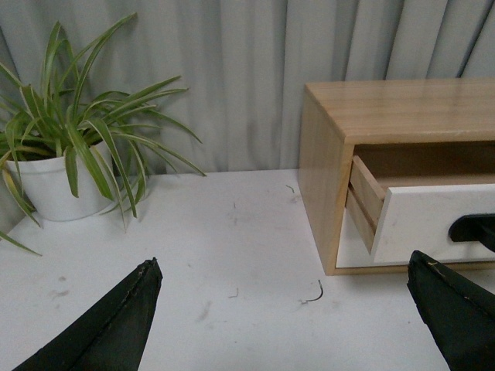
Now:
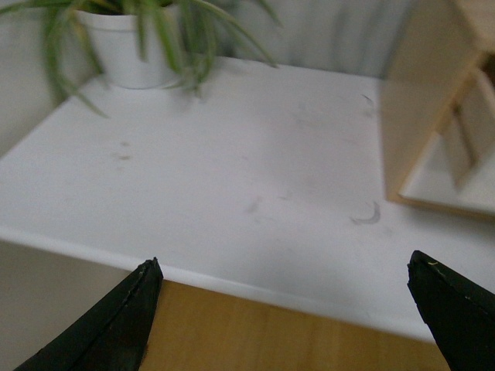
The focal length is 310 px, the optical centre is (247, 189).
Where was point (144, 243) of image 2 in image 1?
hidden
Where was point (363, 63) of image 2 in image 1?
[279, 159]
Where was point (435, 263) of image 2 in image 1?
on the gripper
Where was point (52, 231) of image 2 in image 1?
out of view
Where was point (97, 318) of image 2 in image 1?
on the gripper
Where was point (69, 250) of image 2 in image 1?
out of view
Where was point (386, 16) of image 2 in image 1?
[285, 122]
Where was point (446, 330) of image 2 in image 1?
on the gripper
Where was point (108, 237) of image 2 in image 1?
hidden
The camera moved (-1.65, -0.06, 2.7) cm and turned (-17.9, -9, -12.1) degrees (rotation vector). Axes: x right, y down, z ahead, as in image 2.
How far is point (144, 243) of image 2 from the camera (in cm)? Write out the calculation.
Match in image 1: hidden, so can't triangulate
Estimated depth ≈ 34.6 cm
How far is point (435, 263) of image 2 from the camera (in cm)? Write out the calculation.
Match in image 1: it moves with the camera, so can't triangulate
Estimated depth ≈ 9.0 cm
